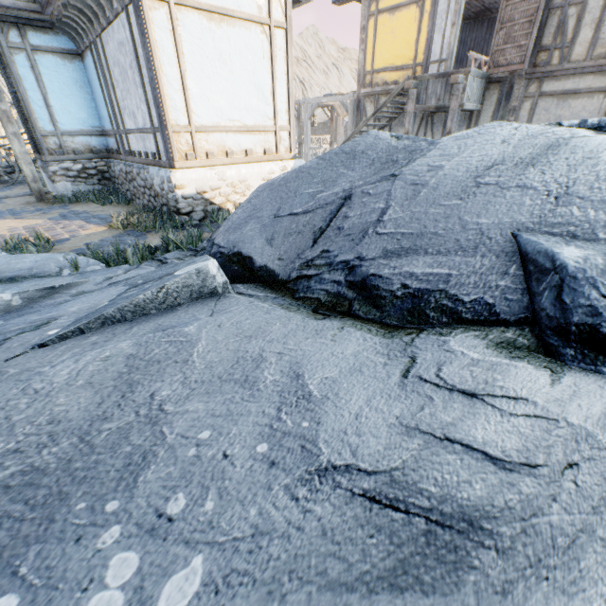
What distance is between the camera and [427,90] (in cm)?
941

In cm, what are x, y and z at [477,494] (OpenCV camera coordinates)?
(80, 88, 138)

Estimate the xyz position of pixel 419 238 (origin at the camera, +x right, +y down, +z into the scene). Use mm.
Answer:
(1022, -567, 2648)

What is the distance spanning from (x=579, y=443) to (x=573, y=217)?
5.59ft

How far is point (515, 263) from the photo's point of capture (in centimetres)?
229

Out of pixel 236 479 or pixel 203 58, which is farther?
pixel 203 58

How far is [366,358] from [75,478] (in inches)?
68.5

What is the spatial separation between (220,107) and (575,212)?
237 inches

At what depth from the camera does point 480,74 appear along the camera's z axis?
9016mm

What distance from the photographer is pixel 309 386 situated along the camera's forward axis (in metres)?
1.91

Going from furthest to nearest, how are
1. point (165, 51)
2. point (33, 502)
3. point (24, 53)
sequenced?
point (24, 53), point (165, 51), point (33, 502)

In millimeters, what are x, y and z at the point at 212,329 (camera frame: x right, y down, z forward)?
(-677, 202, 2268)

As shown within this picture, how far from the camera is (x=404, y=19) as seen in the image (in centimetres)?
1066

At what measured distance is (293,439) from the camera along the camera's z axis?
5.35ft

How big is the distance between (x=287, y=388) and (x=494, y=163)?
8.72ft

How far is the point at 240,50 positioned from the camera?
5777 millimetres

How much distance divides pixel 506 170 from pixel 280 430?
281 centimetres

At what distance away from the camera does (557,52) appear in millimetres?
8492

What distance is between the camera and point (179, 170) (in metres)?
5.64

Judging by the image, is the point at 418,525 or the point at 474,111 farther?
the point at 474,111

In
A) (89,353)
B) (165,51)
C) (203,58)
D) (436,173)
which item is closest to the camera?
(89,353)

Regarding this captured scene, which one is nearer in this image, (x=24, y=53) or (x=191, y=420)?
(x=191, y=420)

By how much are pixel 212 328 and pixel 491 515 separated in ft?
6.33
